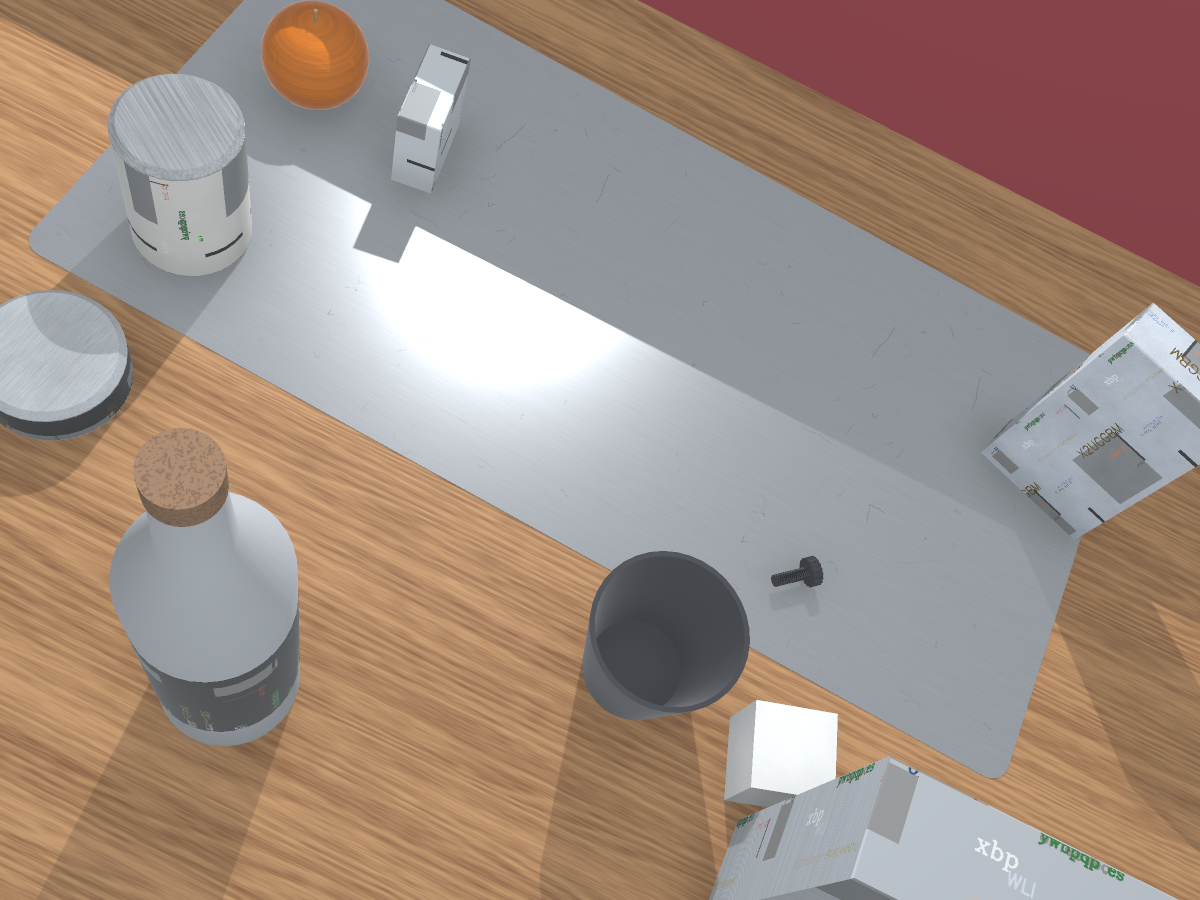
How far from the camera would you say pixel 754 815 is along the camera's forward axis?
68.5 centimetres

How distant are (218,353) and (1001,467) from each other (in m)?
0.52

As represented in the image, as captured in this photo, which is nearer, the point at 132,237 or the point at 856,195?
the point at 132,237

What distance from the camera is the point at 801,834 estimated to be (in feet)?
1.94

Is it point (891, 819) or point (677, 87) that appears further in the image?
point (677, 87)

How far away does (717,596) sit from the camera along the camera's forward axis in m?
0.69

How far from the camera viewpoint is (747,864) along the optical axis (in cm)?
65.2

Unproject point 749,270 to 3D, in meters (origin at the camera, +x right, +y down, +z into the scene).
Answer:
(0.106, -0.127, 0.873)

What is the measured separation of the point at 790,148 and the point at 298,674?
0.53 m

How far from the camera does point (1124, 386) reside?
725 millimetres

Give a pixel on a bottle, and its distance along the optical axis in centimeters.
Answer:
(208,594), 47.9 centimeters

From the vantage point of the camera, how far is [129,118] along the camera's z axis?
2.257ft

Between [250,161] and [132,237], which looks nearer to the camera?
[132,237]

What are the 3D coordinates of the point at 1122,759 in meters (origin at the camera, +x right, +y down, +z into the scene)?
(0.332, 0.197, 0.782)

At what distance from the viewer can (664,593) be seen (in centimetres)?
71.4

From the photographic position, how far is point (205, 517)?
1.398 feet

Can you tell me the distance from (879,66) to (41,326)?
79.3cm

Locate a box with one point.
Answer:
(429,118)

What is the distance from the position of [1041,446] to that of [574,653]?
13.25 inches
